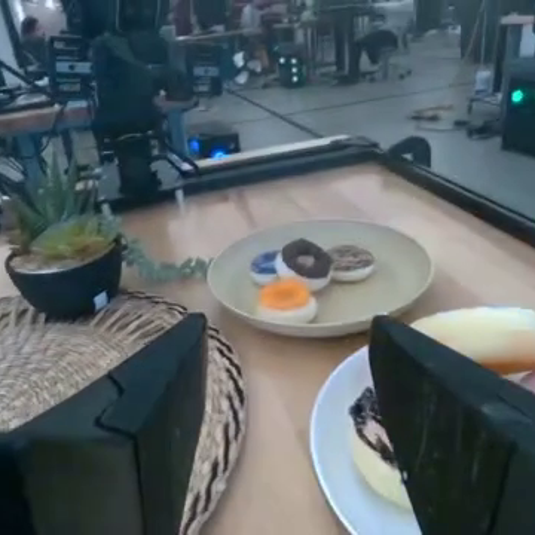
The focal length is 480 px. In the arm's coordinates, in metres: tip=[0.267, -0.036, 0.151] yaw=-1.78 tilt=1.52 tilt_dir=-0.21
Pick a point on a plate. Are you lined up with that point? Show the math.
Plate: at (354, 302)
Spot straight below the gripper: below the picture
Error right in the picture: about 0.065 m
Error up in the picture: about 0.267 m
Picture right, in the arm's axes = (cos(yaw), sin(yaw)) = (cos(-1.78), sin(-1.78)) = (-0.208, -0.978)
Picture up, in the arm's axes = (-sin(yaw), cos(yaw)) = (0.978, -0.208)
Move = error right * picture right + error up * picture up = 0.065 * (-0.208, -0.978) + 0.267 * (0.978, -0.208) = (0.248, -0.119) m
Target = tip + move = (0.267, -0.036) + (0.248, -0.119) = (0.515, -0.155) m
Length of the move = sqrt(0.248^2 + (-0.119)^2) = 0.275 m
Lined up (within 0.02 m)? 0.275 >= 0.02, so no
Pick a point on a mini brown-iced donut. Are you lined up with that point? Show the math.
Mini brown-iced donut: at (303, 262)
Spot straight below the gripper: below the picture
Error right in the picture: about 0.027 m
Error up in the picture: about 0.299 m
Picture right, in the arm's axes = (cos(yaw), sin(yaw)) = (cos(-1.78), sin(-1.78)) = (-0.208, -0.978)
Picture up, in the arm's axes = (-sin(yaw), cos(yaw)) = (0.978, -0.208)
Move = error right * picture right + error up * picture up = 0.027 * (-0.208, -0.978) + 0.299 * (0.978, -0.208) = (0.287, -0.089) m
Target = tip + move = (0.267, -0.036) + (0.287, -0.089) = (0.554, -0.125) m
Length of the move = sqrt(0.287^2 + (-0.089)^2) = 0.300 m
Lined up (within 0.02 m)? 0.300 >= 0.02, so no
